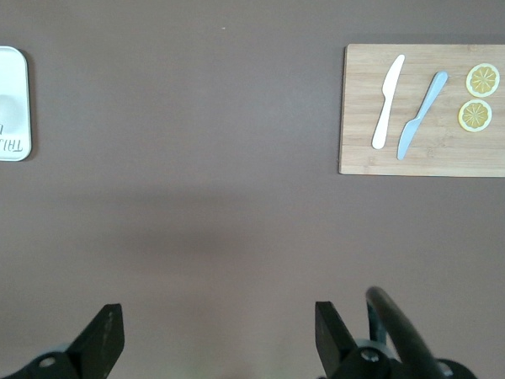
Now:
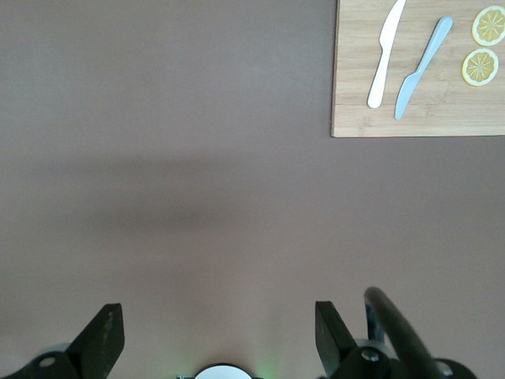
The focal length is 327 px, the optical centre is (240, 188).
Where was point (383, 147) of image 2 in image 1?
[387, 185]
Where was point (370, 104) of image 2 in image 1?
[374, 145]
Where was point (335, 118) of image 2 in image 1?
[342, 157]
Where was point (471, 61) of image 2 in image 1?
[467, 110]
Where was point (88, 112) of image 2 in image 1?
[122, 144]
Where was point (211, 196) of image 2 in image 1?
[227, 224]
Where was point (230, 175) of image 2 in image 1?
[245, 205]
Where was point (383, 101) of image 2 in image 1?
[386, 143]
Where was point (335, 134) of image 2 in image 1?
[342, 171]
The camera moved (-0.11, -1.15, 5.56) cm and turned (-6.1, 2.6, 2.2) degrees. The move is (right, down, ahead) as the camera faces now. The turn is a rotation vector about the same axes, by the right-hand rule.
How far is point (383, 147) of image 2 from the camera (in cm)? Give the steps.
Same point in image 1: (387, 185)
Lens distortion: small
With the camera's turn undone = (387, 185) rotated by (6.1, -2.6, -2.2) degrees = (370, 145)
Shift in x = 370 - 383 = -13 px
Pixels from centre = 370 - 240 = 130 px
Depth = (focal length × move right - pixels from centre × move ahead) / shift = (327 × (-0.11) - 130 × 5.56) / (-13) = (-35.97 - 722.8) / (-13) = -758.77 / (-13) = 58.4 cm
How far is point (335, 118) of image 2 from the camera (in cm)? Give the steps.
Same point in image 1: (342, 157)
Lens distortion: small
With the camera's turn undone = (342, 157) rotated by (6.1, -2.6, -2.2) degrees = (326, 118)
Shift in x = 326 - 335 = -9 px, too small to triangulate
Estimated depth ≈ 55.7 cm
